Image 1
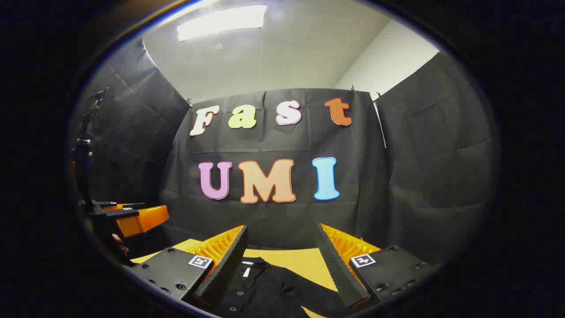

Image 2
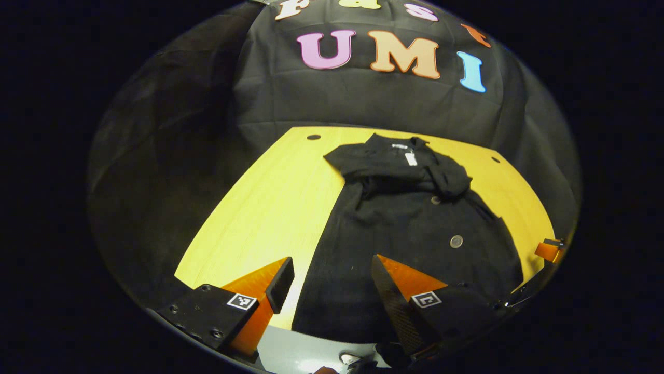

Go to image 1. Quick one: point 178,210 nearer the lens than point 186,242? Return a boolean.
False
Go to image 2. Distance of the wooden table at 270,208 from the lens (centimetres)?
I'd say 28.7 centimeters.
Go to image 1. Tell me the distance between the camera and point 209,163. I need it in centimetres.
About 99.2 centimeters.
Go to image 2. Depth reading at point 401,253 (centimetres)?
I'd say 19.4 centimeters.
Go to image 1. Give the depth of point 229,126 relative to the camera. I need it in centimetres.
105.7 centimeters or so.
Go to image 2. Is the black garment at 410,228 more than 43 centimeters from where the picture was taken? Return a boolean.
False
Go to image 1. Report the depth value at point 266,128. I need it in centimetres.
I'd say 101.8 centimeters.
